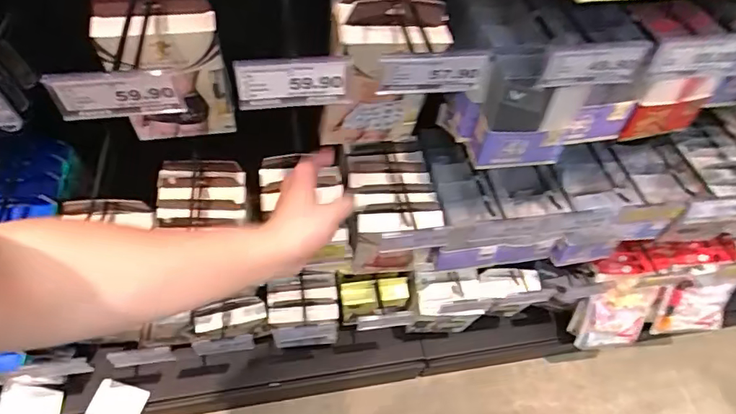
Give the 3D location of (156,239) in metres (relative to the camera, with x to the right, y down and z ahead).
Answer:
(-0.181, 0.027, 0.426)

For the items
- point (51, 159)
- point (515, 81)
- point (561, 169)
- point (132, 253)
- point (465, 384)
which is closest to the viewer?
point (132, 253)

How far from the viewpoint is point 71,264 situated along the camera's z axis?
0.373 metres

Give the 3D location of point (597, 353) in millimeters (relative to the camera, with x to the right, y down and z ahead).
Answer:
(604, 384, 1311)

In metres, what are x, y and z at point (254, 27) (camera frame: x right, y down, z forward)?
(-0.194, -0.306, 0.850)

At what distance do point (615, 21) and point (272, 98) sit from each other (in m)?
0.439

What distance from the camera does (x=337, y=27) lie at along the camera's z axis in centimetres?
57.3

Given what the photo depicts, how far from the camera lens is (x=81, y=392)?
3.400 feet

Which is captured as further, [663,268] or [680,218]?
[663,268]

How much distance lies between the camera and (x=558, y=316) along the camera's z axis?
116.1cm

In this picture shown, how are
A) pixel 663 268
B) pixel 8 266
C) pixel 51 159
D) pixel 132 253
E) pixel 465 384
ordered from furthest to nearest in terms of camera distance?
pixel 465 384 > pixel 663 268 > pixel 51 159 > pixel 132 253 > pixel 8 266

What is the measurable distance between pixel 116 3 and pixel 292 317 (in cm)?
60.2

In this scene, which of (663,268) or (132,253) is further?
(663,268)

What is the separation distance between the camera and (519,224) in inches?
28.23

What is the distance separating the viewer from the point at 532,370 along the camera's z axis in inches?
49.61

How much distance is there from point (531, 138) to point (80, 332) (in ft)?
1.726

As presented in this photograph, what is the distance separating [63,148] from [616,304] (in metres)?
1.085

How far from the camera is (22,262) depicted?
1.176ft

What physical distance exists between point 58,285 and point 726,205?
86.2 cm

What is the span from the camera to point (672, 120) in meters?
0.697

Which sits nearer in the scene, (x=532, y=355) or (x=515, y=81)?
(x=515, y=81)

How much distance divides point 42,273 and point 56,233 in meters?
0.031

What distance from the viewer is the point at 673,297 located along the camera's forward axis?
3.545ft
